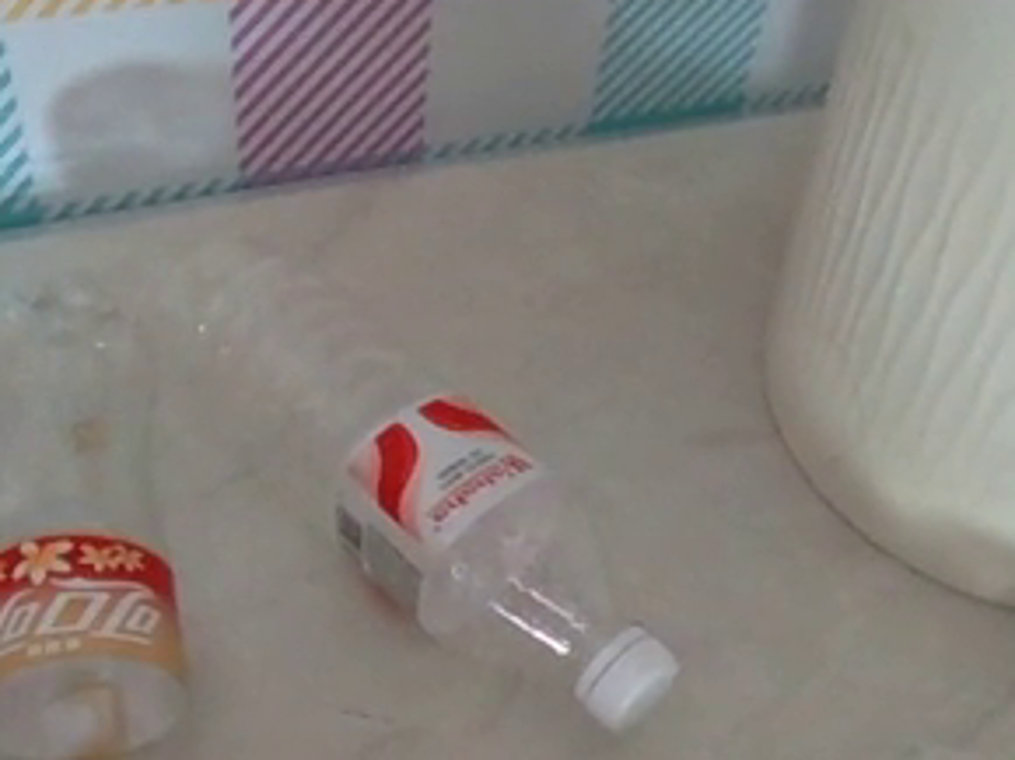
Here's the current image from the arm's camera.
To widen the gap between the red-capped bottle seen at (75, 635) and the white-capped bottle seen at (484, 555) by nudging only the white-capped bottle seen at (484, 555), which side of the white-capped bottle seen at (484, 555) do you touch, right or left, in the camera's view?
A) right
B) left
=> B) left
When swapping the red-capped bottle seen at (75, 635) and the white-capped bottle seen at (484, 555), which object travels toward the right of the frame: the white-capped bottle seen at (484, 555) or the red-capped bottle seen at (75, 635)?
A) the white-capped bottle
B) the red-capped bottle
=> B) the red-capped bottle
